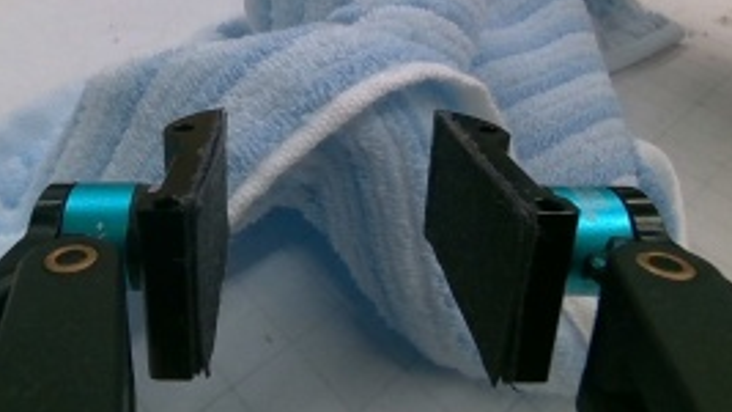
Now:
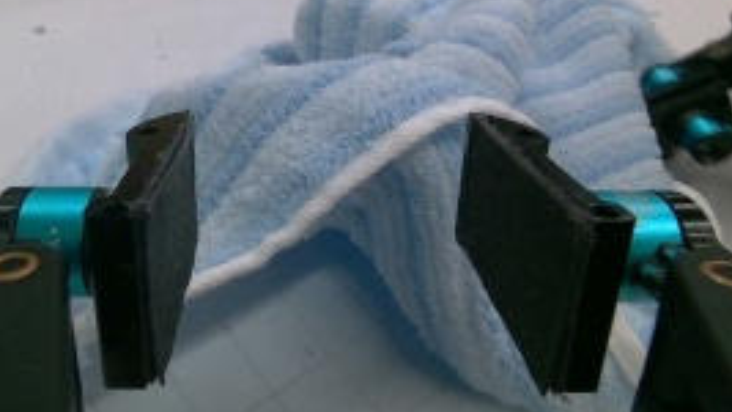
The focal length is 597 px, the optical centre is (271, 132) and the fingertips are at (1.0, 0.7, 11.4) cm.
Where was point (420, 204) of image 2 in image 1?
[369, 179]
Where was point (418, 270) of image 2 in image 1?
[372, 247]
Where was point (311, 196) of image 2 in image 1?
[246, 178]
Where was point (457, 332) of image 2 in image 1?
[414, 308]
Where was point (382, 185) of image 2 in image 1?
[330, 160]
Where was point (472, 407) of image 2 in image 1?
[438, 386]
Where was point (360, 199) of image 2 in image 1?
[308, 176]
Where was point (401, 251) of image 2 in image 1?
[354, 228]
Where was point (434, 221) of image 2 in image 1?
[384, 196]
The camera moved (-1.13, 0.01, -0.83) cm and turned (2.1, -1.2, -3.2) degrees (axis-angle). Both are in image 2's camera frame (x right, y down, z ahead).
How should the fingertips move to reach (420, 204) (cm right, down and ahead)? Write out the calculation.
Same point in image 1: (369, 179)
Lens distortion: small
Without the rotation = (369, 179) rotated by (-2.1, 1.2, 3.2) degrees = (379, 207)
Parallax in x = 379 - 420 = -41 px
Pixels from centre = 379 - 271 = 108 px
Depth = (focal length × move right - pixels from centre × move ahead) / parallax = (597 × (-1.13) - 108 × (-0.83)) / (-41) = (-674.61 - (-89.64)) / (-41) = -584.97 / (-41) = 14.3 cm
Right of the camera = (x - centre x) × depth / focal length = (420 - 271) × 14.3 / 597 = 3.6 cm
Down from the camera = (y - centre y) × depth / focal length = (204 - 132) × 14.3 / 597 = 1.7 cm
Offset = (right, down, depth) - fingertips = (3.6, 1.7, 14.3) - (1.0, 0.7, 11.4) = (2.6, 1.0, 2.9) cm
If I closed now, would that point be between the fingertips? no
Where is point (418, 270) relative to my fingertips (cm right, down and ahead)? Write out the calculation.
Same point in image 1: (372, 247)
Lens distortion: small
Without the rotation = (372, 247) rotated by (-2.1, 1.2, 3.2) degrees = (378, 276)
Parallax in x = 378 - 418 = -40 px
Pixels from centre = 378 - 271 = 107 px
Depth = (focal length × move right - pixels from centre × move ahead) / parallax = (597 × (-1.13) - 107 × (-0.83)) / (-40) = (-674.61 - (-88.81)) / (-40) = -585.8 / (-40) = 14.6 cm
Right of the camera = (x - centre x) × depth / focal length = (418 - 271) × 14.6 / 597 = 3.6 cm
Down from the camera = (y - centre y) × depth / focal length = (270 - 132) × 14.6 / 597 = 3.4 cm
Offset = (right, down, depth) - fingertips = (3.6, 3.4, 14.6) - (1.0, 0.7, 11.4) = (2.6, 2.7, 3.2) cm
If I closed now, would that point be between the fingertips? no
